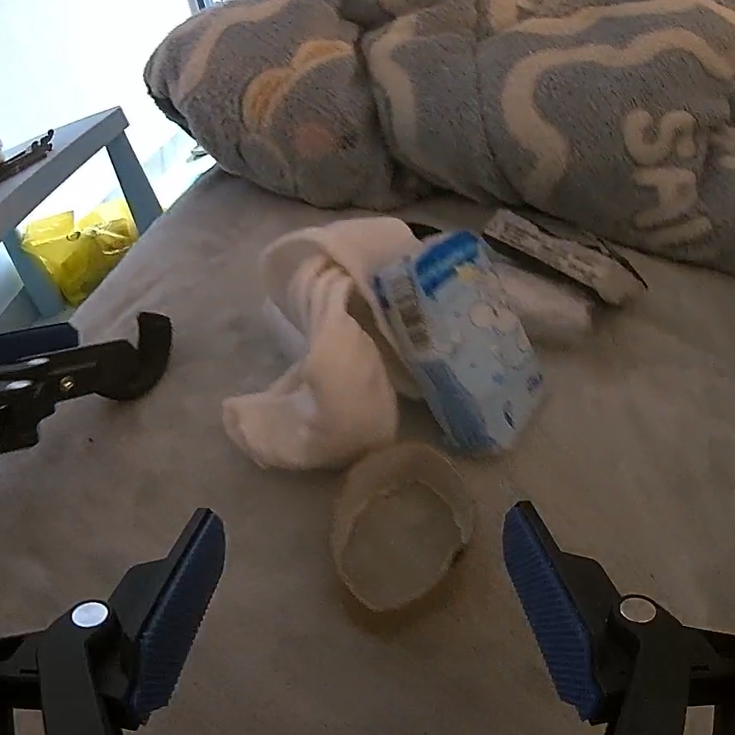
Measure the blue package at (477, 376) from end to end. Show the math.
True size ~ 7.2 cm
Endpoints: (421, 252), (509, 445)
Apparent size = sqrt((509 - 421)**2 + (445 - 252)**2) = 212 px
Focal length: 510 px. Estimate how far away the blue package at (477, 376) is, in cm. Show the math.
Distance from the camera = focal length * true size / apparent size = 510 * 7.2 / 212 = 17.3 cm
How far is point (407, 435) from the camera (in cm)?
18.9
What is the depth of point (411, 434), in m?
0.19
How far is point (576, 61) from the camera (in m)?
0.23
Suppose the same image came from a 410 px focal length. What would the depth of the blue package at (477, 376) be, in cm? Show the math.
Distance from the camera = focal length * true size / apparent size = 410 * 7.2 / 212 = 13.9 cm
